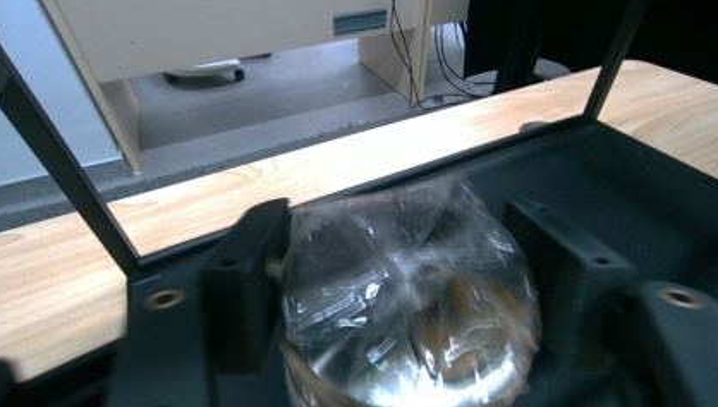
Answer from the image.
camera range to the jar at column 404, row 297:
2.5 in
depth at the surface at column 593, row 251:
2.8 in
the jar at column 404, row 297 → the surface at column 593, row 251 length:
1.5 in
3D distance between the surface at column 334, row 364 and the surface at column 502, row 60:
63.2 in
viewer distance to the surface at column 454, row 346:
2.4 in
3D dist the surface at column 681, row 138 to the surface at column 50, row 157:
18.2 in
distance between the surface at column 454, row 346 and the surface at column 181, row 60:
56.9 in
